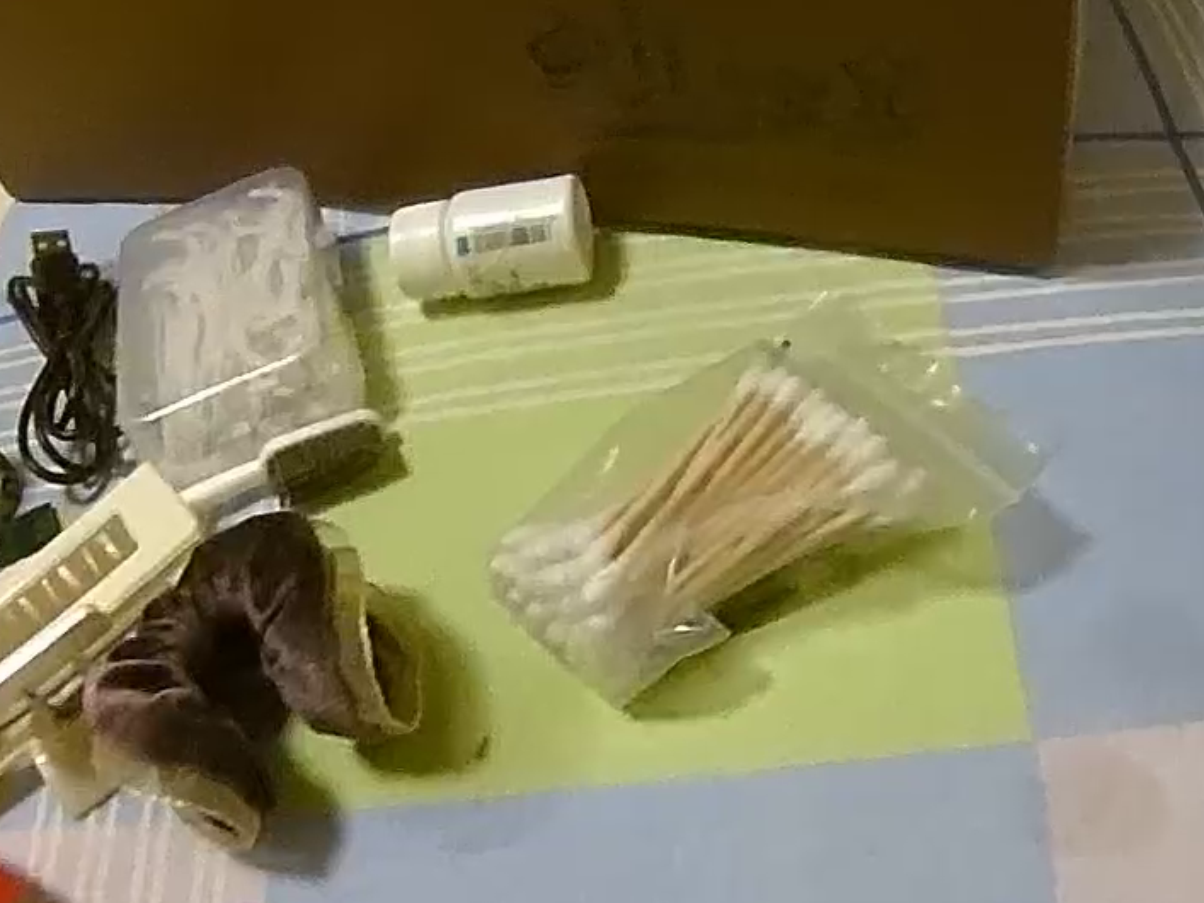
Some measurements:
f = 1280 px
Input: What's the distance to the bottle at (x=503, y=239) from the camera position? I need it in m. Tell me briefly.
Output: About 0.295 m from the camera.
Input: longest dimension the bottle at (x=503, y=239)
I need it in m. Tell me briefly.
Output: It measures roughly 0.050 m.
